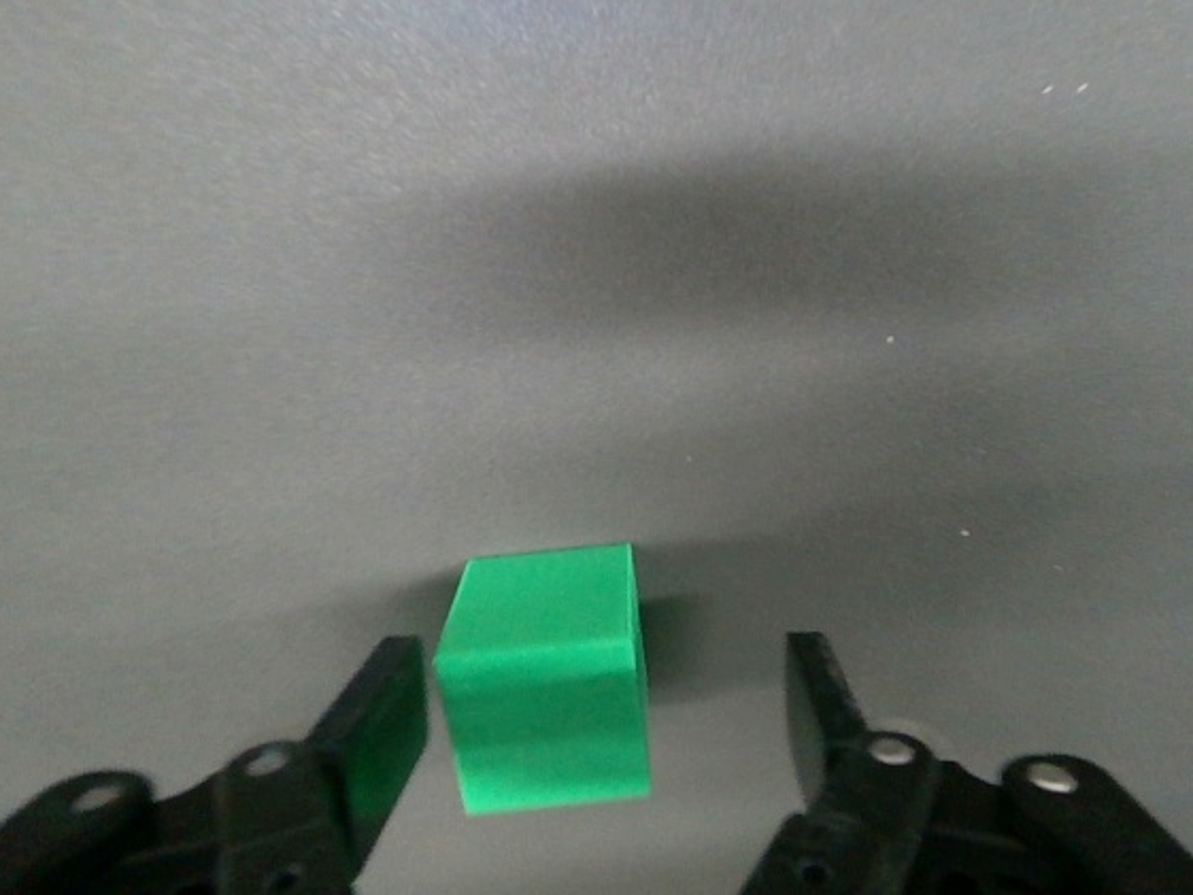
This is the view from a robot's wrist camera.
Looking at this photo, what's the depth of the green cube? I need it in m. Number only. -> 0.139
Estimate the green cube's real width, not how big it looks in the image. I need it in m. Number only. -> 0.035
